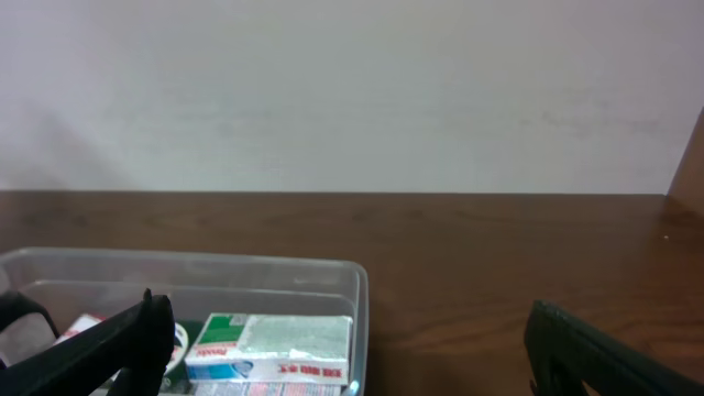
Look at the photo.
1. Depth of the container at (81, 281) from the viewer? [cm] Digits only.
32
2. Do we move right or left to line up with the container at (81, 281)?
left
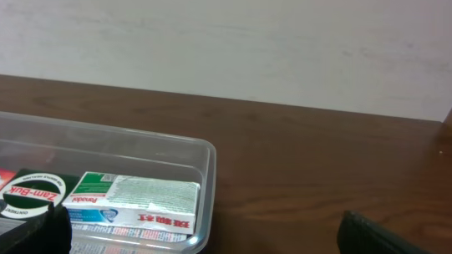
3. Depth of the container at (12, 141) from the viewer? [cm] Digits only.
30
4. Do we move right or left to line up with the container at (12, 141)?
left
